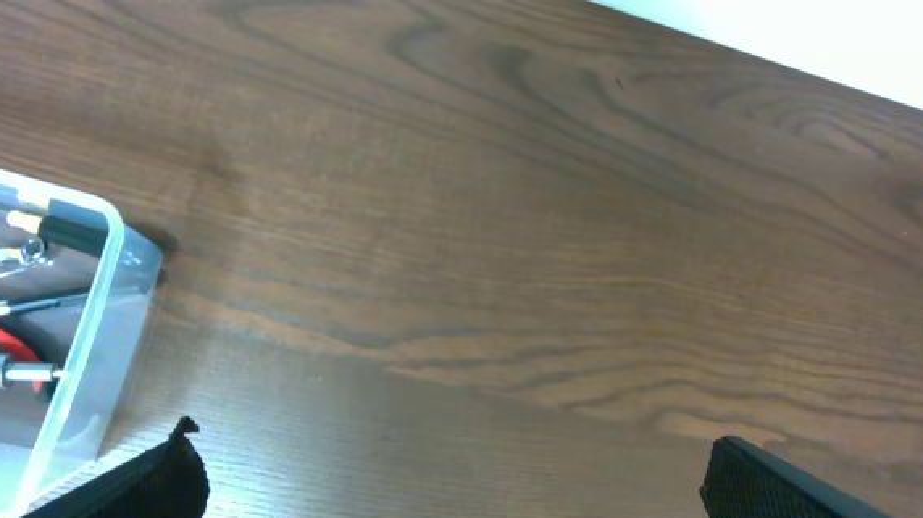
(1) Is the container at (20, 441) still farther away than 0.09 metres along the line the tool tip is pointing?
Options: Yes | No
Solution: Yes
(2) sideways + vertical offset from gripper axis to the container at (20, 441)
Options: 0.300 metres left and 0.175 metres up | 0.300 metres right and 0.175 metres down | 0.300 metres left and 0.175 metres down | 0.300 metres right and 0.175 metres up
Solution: 0.300 metres left and 0.175 metres down
